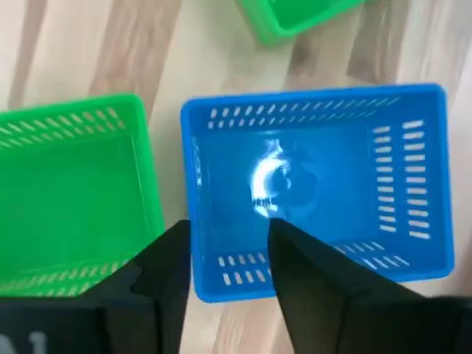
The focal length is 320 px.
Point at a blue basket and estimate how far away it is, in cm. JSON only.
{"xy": [321, 187], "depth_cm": 24.5}
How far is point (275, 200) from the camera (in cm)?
24.2
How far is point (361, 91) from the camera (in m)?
0.184
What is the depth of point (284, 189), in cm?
24.2
